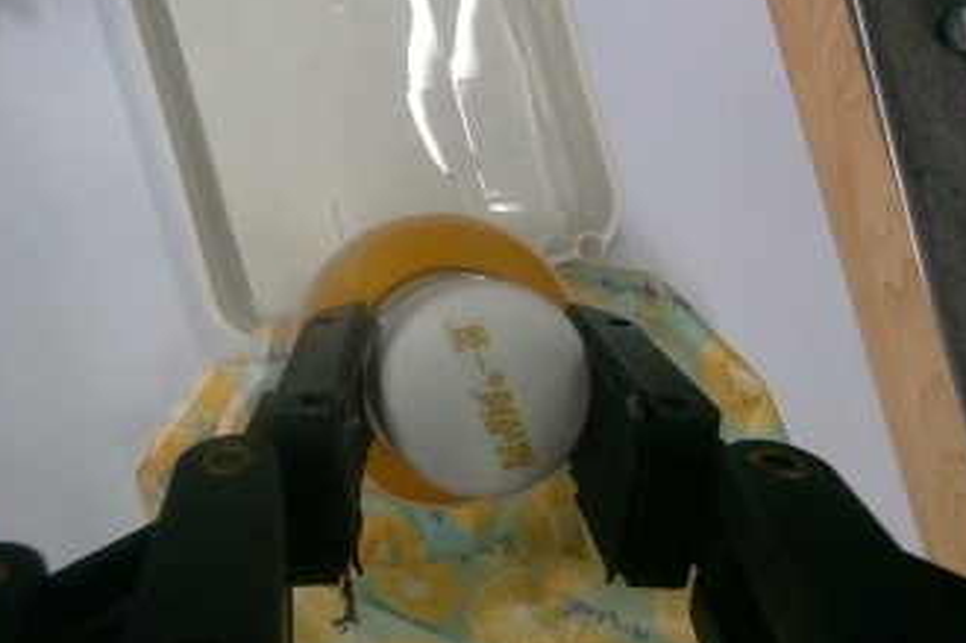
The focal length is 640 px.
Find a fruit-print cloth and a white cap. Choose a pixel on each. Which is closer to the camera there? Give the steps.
Fruit-print cloth: at (485, 600), depth ≈ 28.0 cm
White cap: at (477, 380), depth ≈ 9.1 cm
Depths: 9.1 < 28.0
Answer: white cap
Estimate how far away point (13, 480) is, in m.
0.309
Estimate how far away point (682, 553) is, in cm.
8.0
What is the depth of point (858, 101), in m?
0.409
